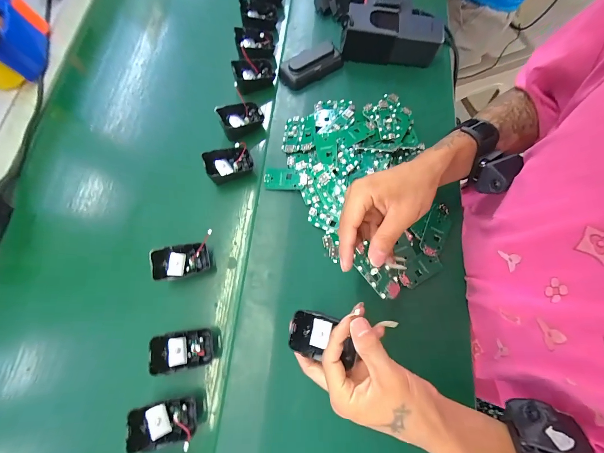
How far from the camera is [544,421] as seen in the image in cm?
21.9

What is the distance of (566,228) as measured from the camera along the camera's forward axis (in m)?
0.21

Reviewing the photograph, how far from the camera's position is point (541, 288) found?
231mm

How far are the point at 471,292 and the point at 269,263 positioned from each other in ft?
0.84

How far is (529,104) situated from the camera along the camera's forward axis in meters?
0.32

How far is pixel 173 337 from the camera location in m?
0.33

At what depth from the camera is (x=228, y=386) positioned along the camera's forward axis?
339mm

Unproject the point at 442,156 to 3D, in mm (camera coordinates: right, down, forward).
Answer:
(147, -74, 285)

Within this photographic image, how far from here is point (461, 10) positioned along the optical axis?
63.0cm

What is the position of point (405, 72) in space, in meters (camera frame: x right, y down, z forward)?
(0.182, -0.270, 0.480)

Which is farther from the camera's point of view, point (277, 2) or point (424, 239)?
point (277, 2)

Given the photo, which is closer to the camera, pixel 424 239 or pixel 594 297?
pixel 594 297

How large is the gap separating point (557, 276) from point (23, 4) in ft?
2.79

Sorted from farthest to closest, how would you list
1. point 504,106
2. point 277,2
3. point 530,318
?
point 277,2 > point 504,106 > point 530,318

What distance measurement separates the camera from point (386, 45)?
1.444 feet

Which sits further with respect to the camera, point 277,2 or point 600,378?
point 277,2

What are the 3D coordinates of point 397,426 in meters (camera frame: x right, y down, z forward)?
(0.079, 0.165, 0.225)

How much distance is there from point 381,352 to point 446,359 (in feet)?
0.62

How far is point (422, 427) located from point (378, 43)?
504 millimetres

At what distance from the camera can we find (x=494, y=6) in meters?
0.64

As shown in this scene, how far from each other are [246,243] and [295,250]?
0.07 meters

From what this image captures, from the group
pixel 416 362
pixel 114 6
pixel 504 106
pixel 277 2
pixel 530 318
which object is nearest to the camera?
pixel 530 318

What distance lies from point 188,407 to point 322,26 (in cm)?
62.1
